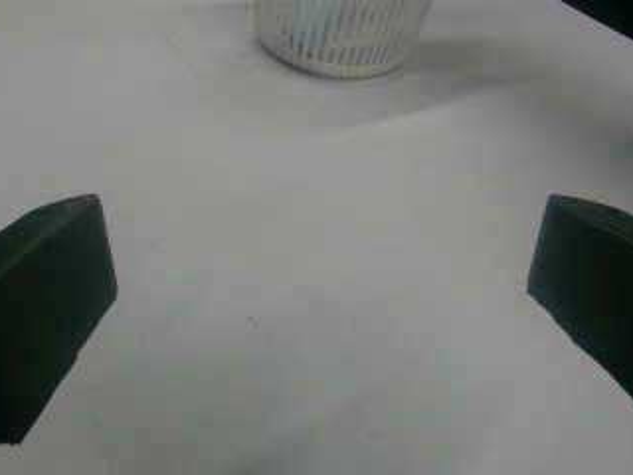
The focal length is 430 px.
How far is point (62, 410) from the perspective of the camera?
13.6 cm

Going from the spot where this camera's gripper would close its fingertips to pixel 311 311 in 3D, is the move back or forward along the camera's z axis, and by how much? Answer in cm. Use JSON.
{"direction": "forward", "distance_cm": 7.4}

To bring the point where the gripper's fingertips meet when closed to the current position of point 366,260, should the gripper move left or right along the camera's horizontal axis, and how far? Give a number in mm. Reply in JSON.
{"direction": "right", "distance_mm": 23}

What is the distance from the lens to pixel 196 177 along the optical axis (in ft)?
0.71

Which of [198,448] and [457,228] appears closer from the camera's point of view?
[198,448]

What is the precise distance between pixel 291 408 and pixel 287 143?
153 mm

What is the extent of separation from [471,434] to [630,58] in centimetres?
51.1

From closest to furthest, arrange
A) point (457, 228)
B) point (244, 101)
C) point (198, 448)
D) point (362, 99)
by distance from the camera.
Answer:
1. point (198, 448)
2. point (457, 228)
3. point (244, 101)
4. point (362, 99)

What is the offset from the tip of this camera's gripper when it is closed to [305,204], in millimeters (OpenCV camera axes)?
(-7, -12, 114)

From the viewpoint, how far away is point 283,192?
0.22 metres

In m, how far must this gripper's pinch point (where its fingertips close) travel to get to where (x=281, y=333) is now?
0.08

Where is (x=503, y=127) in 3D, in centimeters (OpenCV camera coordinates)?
(13.8, -8.1, 32.2)

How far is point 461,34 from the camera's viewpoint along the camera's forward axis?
0.42 m

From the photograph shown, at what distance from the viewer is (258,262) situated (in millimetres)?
192

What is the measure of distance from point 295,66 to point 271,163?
11.2 cm

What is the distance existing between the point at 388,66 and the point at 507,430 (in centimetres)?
25.7

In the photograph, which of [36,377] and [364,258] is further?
[364,258]

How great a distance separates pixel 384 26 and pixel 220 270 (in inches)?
8.10

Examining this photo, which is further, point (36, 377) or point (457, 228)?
point (457, 228)

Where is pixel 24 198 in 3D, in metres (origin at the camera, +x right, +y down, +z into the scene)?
(-0.130, -0.017, 0.185)

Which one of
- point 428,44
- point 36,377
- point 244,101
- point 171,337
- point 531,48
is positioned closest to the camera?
point 36,377

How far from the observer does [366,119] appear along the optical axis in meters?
0.29

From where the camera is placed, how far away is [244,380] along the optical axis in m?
0.16

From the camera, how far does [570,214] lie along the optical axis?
81 mm

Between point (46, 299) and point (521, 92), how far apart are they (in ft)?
1.30

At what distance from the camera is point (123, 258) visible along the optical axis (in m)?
0.18

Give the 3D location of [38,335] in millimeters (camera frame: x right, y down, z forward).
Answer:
(-42, 15, 63)
